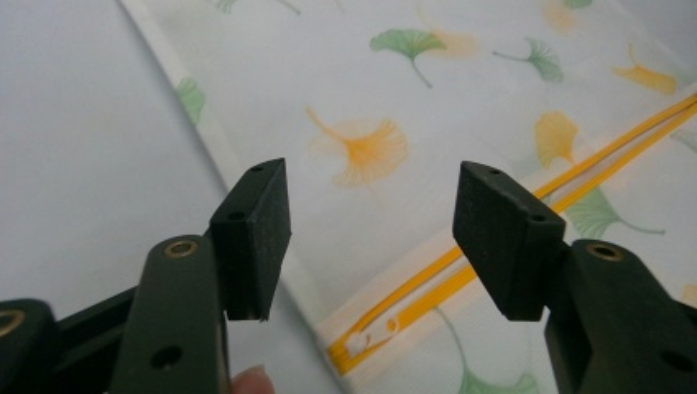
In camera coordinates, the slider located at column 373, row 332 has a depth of 6 in.
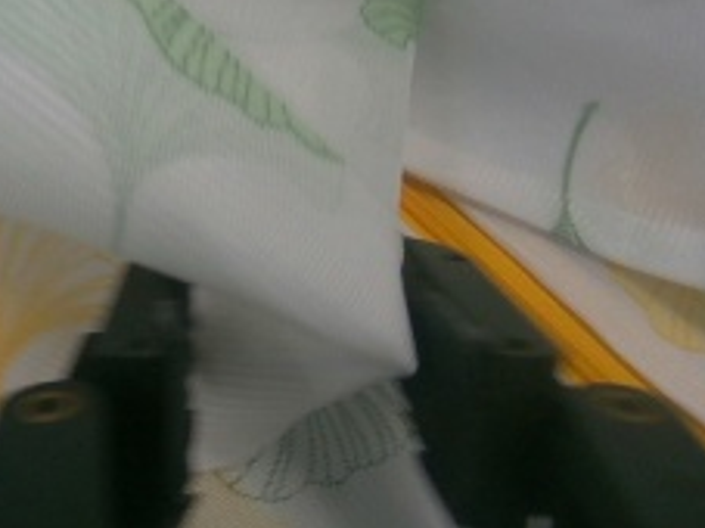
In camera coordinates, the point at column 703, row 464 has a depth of 3 in.
